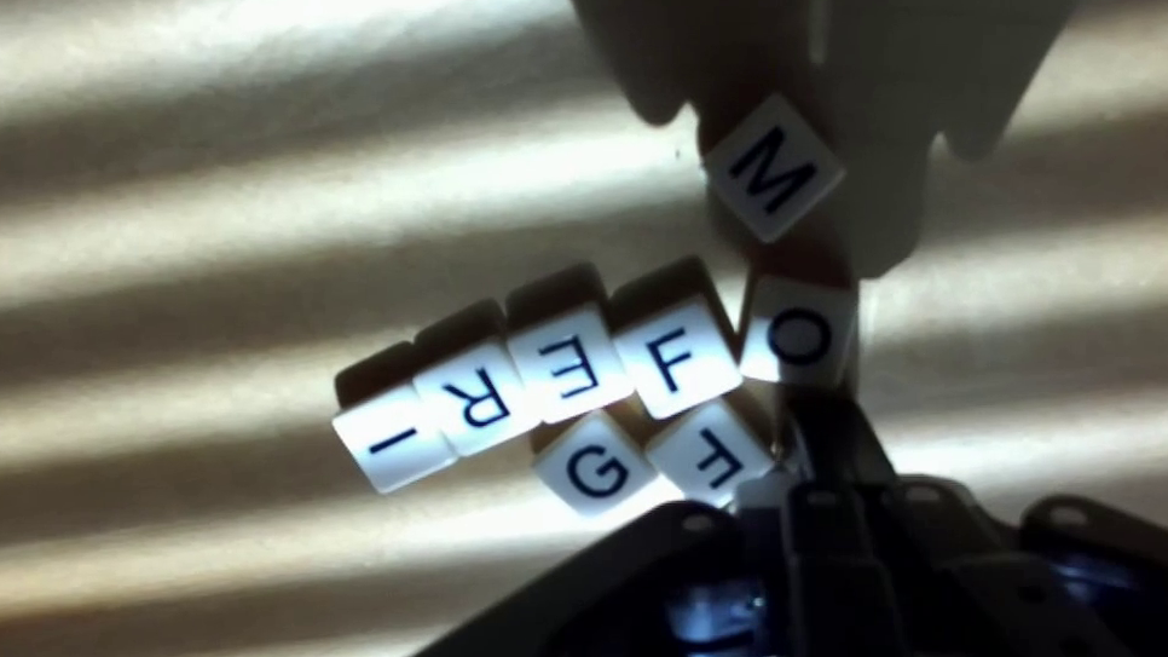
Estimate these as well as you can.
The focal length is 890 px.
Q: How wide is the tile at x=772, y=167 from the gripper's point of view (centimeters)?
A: around 1.8 centimetres
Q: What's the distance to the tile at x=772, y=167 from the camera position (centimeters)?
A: around 14.8 centimetres
